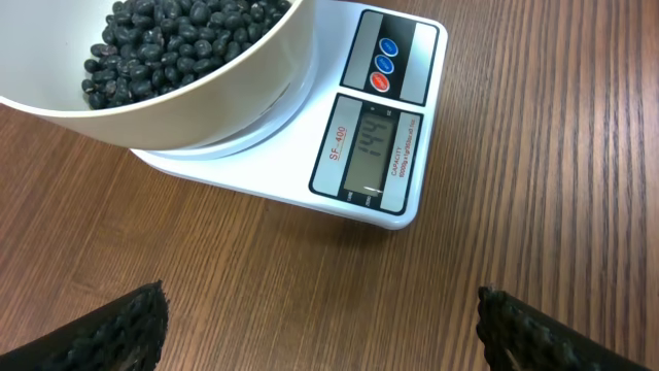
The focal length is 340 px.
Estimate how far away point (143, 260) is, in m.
0.21
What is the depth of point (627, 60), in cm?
22.6
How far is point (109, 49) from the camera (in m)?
0.19
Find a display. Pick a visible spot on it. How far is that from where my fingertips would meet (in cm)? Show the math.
Where the fingertips would meet: at (328, 304), depth: about 9.5 cm
Display: at (367, 165), depth: about 19.6 cm
Forward = object depth - fingertip depth = 19.6 - 9.5 = 10.1 cm
Right of the fingertips: about 2.1 cm
Down from the fingertips: about -4.6 cm
Distance = sqrt(forward^2 + right^2 + down^2) = sqrt(10.1^2 + 2.1^2 + (-4.6)^2) = 11.3 cm
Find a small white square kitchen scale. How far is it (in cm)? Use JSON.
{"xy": [327, 156], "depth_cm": 19.7}
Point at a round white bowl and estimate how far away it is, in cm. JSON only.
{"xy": [51, 29], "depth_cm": 18.9}
